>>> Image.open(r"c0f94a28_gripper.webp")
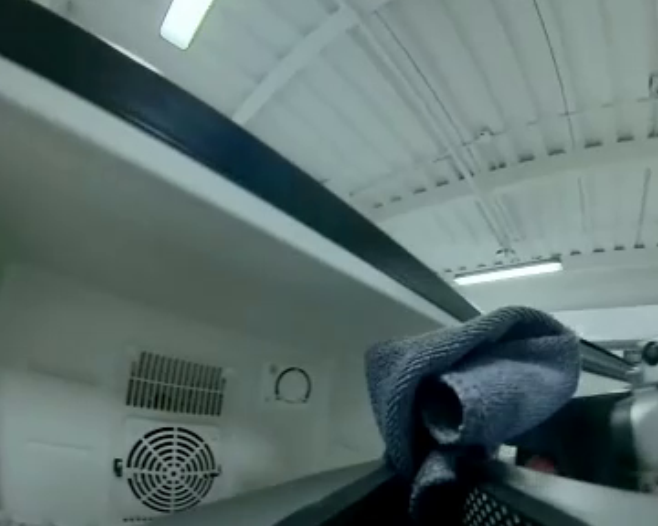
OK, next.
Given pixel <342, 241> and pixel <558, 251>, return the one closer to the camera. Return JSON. {"answer": "pixel <342, 241>"}
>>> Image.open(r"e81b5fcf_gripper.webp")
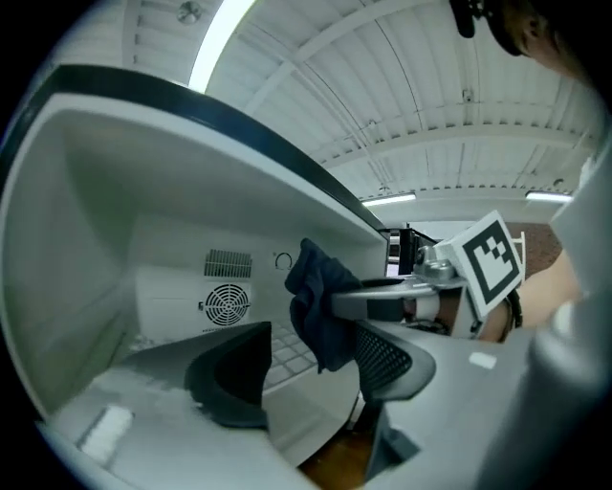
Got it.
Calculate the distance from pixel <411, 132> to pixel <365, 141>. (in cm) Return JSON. {"answer_cm": 64.3}
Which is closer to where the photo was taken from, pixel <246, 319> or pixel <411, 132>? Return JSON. {"answer": "pixel <246, 319>"}
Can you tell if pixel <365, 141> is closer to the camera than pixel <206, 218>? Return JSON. {"answer": false}
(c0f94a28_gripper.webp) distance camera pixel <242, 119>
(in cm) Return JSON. {"answer_cm": 206.4}
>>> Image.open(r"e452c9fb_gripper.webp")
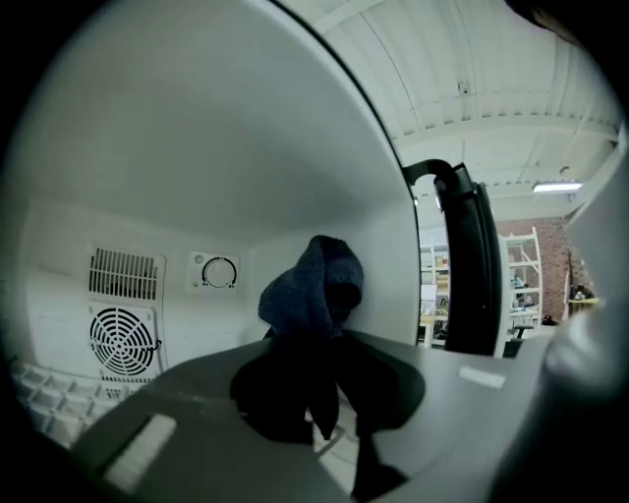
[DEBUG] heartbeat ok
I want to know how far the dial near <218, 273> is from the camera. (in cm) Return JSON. {"answer_cm": 17.2}
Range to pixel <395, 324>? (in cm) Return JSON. {"answer_cm": 8.5}
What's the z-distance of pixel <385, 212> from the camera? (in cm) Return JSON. {"answer_cm": 9.4}
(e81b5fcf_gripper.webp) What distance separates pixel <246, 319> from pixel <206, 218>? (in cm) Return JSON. {"answer_cm": 20.4}
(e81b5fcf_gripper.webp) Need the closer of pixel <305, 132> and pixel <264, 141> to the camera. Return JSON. {"answer": "pixel <264, 141>"}
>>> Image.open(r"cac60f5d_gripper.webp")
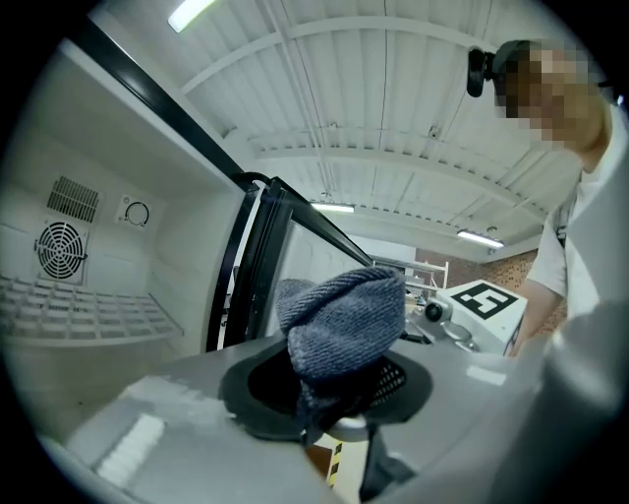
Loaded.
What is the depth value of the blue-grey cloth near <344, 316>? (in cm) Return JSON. {"answer_cm": 6.3}
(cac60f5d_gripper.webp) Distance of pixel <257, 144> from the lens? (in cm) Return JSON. {"answer_cm": 202.2}
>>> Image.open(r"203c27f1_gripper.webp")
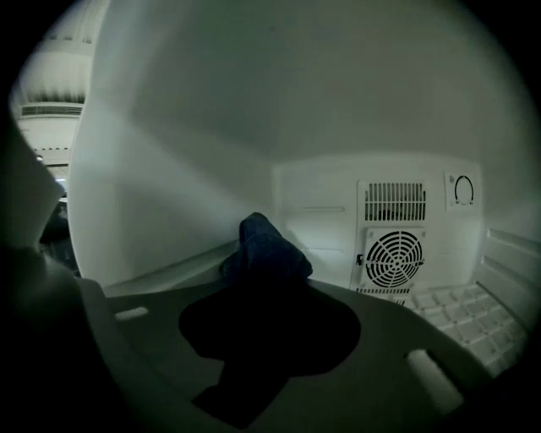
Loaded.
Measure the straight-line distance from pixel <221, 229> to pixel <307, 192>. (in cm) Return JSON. {"answer_cm": 12.0}
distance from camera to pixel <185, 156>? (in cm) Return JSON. {"answer_cm": 7.4}
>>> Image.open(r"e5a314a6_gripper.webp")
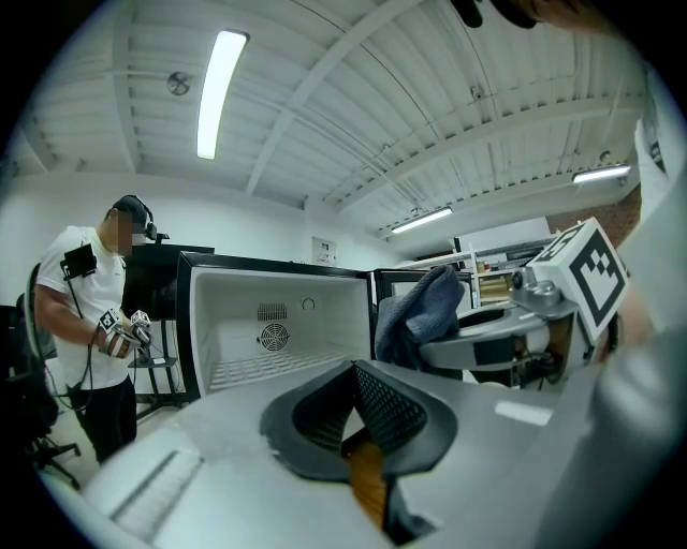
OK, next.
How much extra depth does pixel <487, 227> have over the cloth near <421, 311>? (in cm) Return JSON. {"answer_cm": 271.2}
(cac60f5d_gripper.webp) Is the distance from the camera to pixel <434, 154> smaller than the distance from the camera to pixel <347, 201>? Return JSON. {"answer": true}
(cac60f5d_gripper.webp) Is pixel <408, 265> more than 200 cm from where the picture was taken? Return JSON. {"answer": true}
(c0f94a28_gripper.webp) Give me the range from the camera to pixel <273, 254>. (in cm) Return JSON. {"answer_cm": 11.0}
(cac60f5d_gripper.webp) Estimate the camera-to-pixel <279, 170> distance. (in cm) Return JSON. {"answer_cm": 254.1}
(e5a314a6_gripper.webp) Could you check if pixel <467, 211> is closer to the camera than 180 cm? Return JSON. {"answer": false}
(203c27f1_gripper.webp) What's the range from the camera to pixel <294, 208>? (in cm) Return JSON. {"answer_cm": 18.2}
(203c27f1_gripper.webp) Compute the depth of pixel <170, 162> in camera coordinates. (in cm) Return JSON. {"answer_cm": 6.6}
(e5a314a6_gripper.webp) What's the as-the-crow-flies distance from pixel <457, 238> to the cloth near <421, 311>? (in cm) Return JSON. {"answer_cm": 435.6}
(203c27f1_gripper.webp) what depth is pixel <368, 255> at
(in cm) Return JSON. {"answer_cm": 13.8}
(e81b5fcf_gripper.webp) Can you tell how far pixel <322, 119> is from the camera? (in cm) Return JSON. {"answer_cm": 147.8}
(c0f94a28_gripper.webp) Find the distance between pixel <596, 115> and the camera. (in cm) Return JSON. {"answer_cm": 117.3}
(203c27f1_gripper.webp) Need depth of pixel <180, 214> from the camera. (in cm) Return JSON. {"answer_cm": 7.6}
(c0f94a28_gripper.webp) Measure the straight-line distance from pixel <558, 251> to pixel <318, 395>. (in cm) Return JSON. {"answer_cm": 330.1}
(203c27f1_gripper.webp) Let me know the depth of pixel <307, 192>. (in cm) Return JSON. {"answer_cm": 17.1}
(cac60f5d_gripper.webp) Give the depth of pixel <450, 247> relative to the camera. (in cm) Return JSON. {"answer_cm": 292.2}
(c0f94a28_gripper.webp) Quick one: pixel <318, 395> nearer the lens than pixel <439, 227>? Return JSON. {"answer": true}
